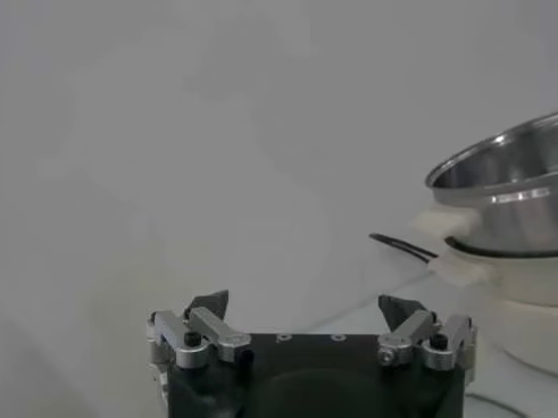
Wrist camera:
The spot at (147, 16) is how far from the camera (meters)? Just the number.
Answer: 0.599
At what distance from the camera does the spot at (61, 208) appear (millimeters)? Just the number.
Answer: 644
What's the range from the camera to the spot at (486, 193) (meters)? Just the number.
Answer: 0.348
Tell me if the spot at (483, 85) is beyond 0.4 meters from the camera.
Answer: yes
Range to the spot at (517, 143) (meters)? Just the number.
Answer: 0.512
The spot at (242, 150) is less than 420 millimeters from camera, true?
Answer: no
